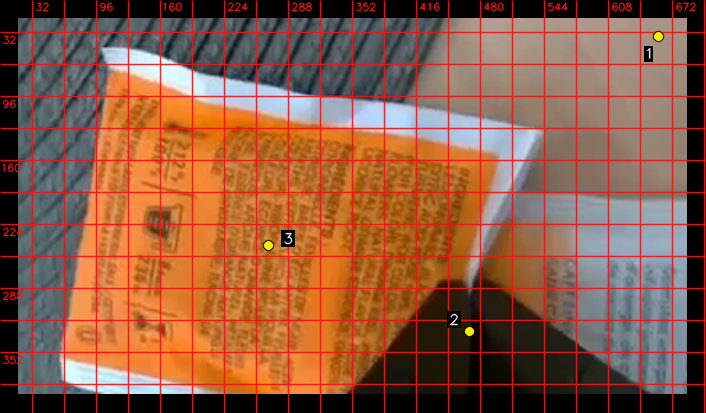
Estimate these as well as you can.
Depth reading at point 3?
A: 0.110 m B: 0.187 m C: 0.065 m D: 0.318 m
A

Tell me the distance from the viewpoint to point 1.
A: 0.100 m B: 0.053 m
A

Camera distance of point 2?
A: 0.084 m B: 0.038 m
A

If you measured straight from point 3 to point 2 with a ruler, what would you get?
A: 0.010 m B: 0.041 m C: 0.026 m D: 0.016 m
B

